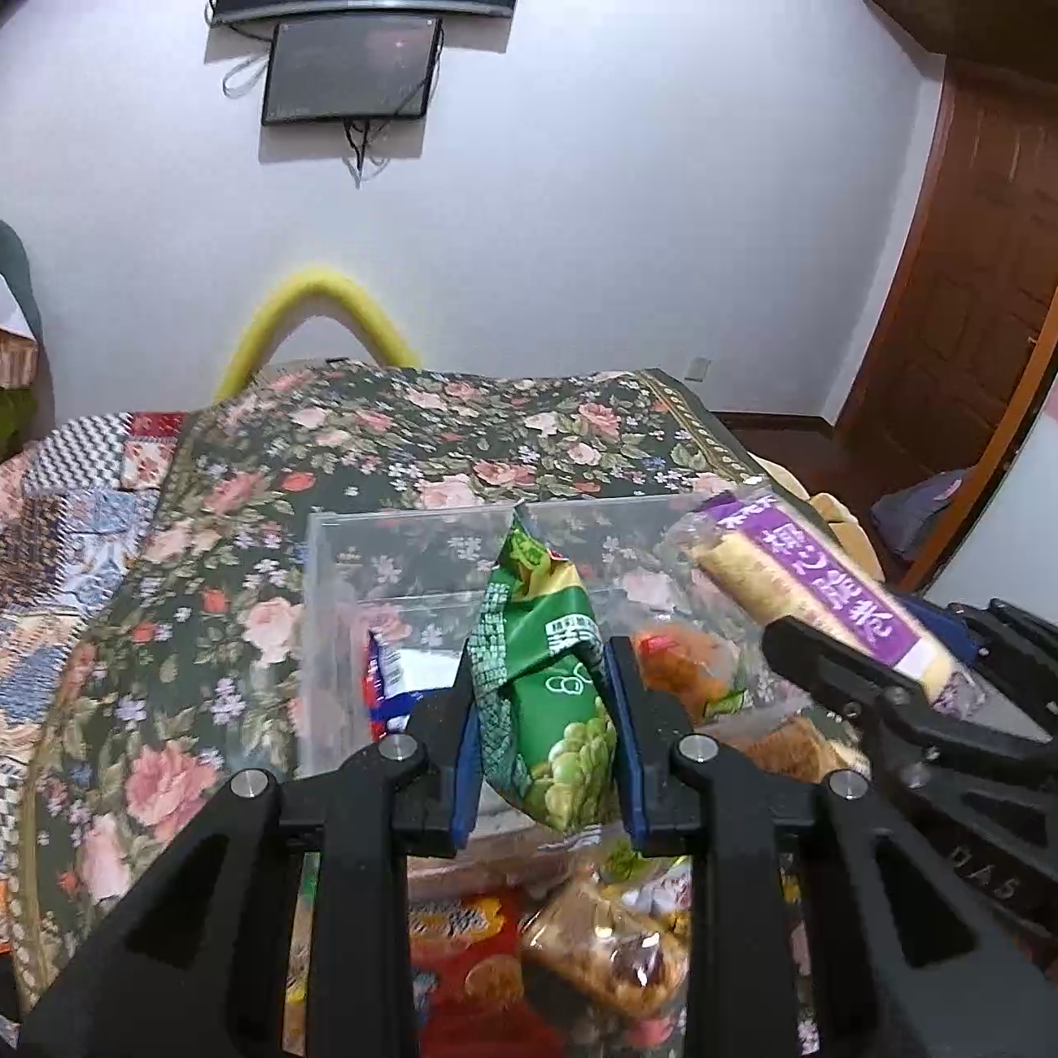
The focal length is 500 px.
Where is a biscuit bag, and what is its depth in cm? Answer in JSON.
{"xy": [755, 545], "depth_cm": 15.3}
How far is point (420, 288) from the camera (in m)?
1.212
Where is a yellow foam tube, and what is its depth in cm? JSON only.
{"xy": [330, 284], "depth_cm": 109.1}
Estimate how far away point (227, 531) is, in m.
0.331
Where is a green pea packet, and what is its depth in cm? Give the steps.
Location: (534, 648)
Edge pixels: (473, 683), (602, 665)
Size in pixels = sqrt((602 - 473)^2 + (683 - 665)^2) = 130 px
True size ≈ 2.6 cm
Depth = focal length * true size / size in pixels = 500 * 2.6 / 130 = 10.0 cm
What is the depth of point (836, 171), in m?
1.257
